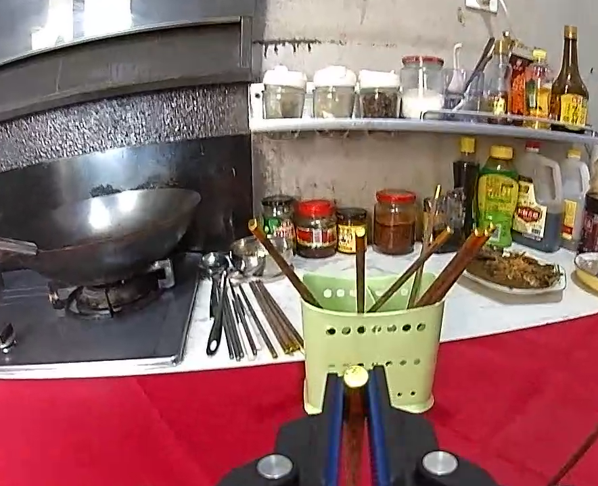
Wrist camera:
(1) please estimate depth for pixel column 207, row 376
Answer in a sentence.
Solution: Its depth is about 48.8 centimetres.
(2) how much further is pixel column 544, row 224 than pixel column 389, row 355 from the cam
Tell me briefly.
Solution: About 47.1 centimetres.
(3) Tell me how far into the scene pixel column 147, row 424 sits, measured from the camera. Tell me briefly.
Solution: Estimated at 40.4 centimetres.
